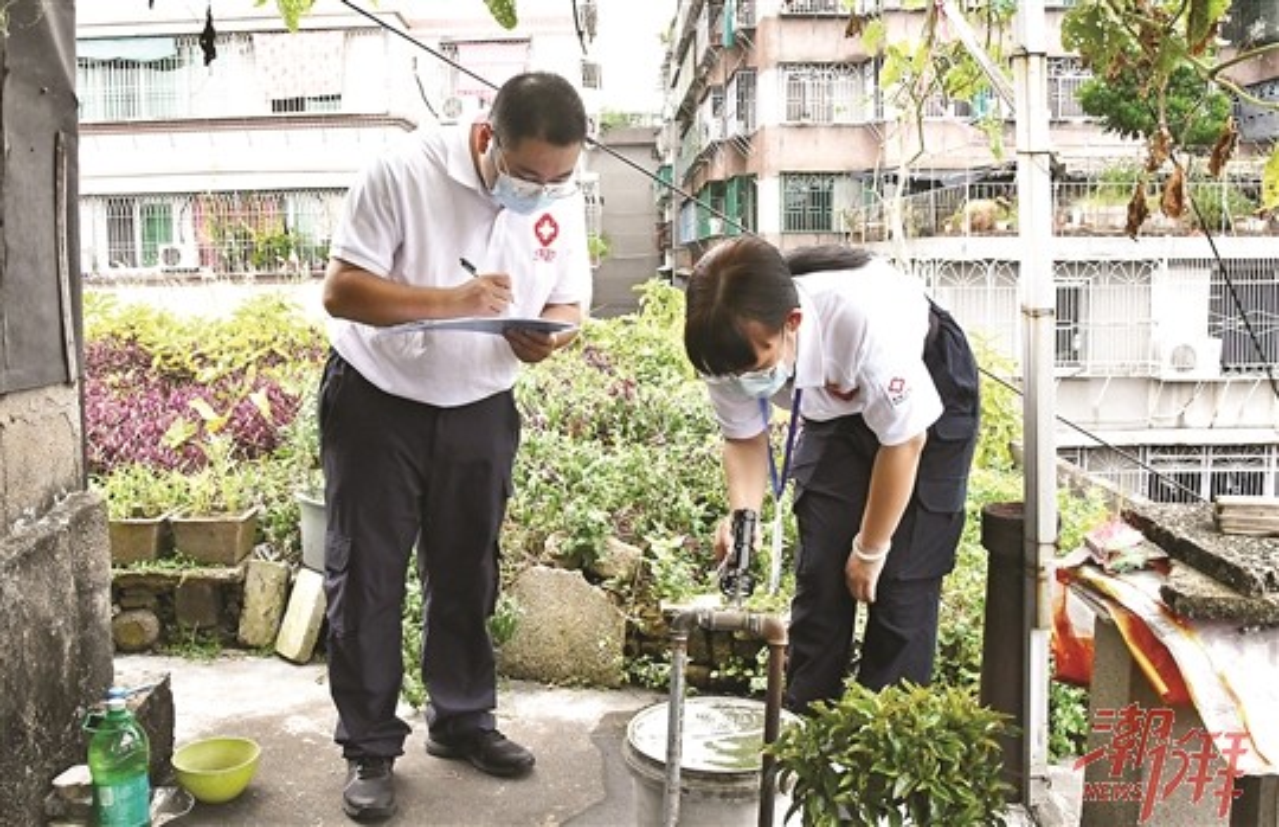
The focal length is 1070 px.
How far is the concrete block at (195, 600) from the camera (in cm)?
415.2
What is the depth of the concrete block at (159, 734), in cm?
294.9
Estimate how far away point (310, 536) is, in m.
4.258
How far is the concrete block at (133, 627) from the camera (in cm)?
411.7
